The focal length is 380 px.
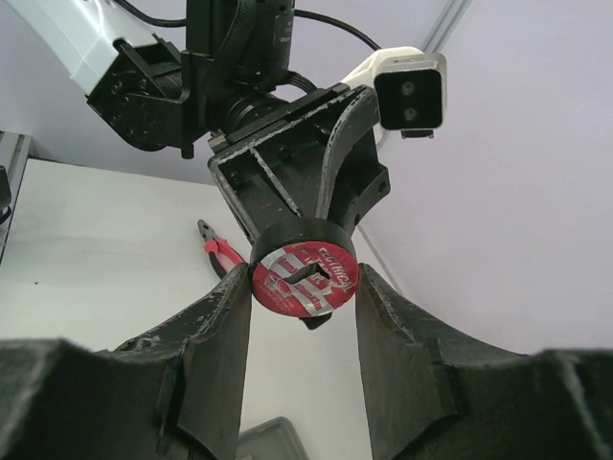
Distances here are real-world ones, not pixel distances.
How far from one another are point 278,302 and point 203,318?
51 millimetres

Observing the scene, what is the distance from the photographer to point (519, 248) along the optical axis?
0.65 metres

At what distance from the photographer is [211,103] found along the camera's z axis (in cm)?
27.8

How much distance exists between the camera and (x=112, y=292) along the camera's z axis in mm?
527

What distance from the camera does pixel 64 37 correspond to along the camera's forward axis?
265mm

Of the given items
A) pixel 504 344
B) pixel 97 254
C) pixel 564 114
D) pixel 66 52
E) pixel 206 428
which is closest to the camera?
pixel 206 428

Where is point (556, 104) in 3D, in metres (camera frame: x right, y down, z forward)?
(0.409, -0.206, 0.612)

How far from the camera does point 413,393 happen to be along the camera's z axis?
71 mm

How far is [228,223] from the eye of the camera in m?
0.75

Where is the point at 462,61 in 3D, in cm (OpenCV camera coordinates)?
(31.9, -35.1, 77.7)

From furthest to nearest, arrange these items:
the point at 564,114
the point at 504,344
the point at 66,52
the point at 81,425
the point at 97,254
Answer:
the point at 504,344 → the point at 564,114 → the point at 97,254 → the point at 66,52 → the point at 81,425

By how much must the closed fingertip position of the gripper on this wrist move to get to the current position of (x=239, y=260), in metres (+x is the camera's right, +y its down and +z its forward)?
(-0.122, 0.038, 0.517)

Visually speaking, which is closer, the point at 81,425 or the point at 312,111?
the point at 81,425

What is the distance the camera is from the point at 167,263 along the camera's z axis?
0.61 metres

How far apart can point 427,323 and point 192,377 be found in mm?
54

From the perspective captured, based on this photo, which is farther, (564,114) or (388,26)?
(388,26)

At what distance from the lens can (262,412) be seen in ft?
1.62

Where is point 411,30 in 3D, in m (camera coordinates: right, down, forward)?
(0.219, -0.428, 0.798)

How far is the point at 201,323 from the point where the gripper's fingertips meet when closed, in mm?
66

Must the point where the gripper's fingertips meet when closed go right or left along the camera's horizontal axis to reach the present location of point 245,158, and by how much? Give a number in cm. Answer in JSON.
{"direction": "left", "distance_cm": 3.1}

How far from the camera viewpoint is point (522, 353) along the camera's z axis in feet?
2.05

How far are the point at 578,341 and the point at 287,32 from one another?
0.60 m

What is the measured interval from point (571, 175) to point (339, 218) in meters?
0.55

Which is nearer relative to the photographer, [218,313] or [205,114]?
[218,313]

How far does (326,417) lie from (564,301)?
40.9 cm

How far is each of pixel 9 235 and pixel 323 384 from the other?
0.50 metres

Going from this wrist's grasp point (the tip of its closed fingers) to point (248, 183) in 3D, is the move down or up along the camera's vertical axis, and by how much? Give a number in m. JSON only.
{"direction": "up", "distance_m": 0.041}
